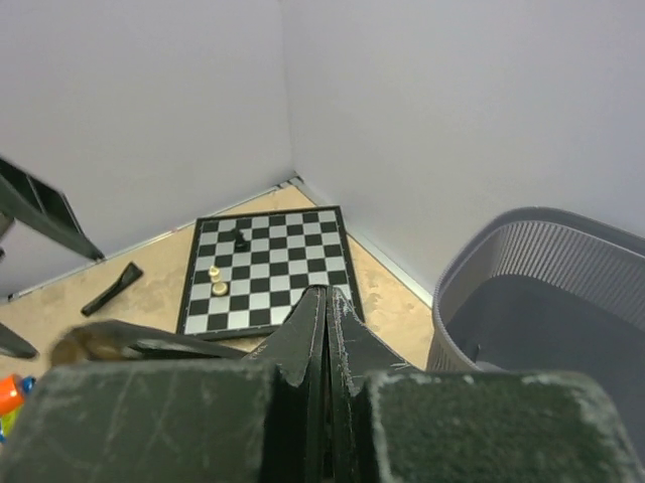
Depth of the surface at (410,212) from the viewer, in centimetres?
It's roughly 70.8 cm from the lens.
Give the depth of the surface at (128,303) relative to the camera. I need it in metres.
Approximately 0.726 m.
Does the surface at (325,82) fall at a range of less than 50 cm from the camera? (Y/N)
N.
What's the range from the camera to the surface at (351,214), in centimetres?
About 88.2 cm from the camera.
